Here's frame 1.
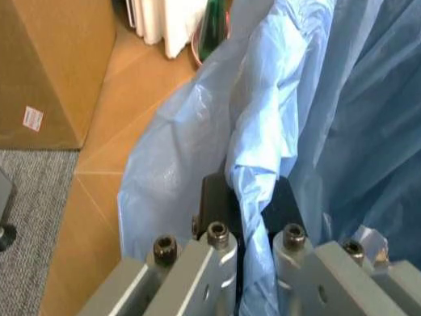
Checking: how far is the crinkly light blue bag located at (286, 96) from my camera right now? About 0.123 meters.
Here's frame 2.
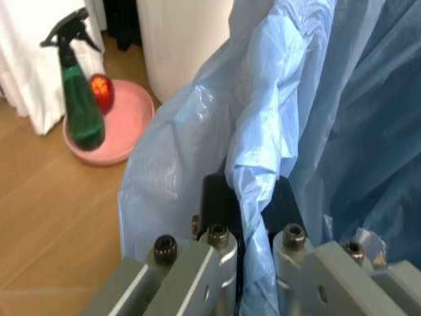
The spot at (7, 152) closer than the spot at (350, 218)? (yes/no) No.
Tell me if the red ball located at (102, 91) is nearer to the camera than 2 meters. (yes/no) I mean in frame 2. Yes.
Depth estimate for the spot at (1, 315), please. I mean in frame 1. About 0.419 meters.
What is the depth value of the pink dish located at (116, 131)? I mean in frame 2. About 0.641 meters.
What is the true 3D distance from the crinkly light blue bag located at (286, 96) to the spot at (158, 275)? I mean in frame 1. About 0.082 meters.
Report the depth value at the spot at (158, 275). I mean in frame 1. About 0.089 meters.
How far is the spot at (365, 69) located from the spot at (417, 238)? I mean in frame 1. About 0.117 meters.
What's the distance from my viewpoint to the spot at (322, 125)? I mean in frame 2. About 0.192 meters.
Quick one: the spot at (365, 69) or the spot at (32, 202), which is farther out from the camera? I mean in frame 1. The spot at (32, 202).
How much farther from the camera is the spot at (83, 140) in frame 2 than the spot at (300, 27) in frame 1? 0.465 meters.
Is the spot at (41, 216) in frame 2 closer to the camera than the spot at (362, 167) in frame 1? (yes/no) No.
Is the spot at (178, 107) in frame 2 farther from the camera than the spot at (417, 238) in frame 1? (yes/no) No.
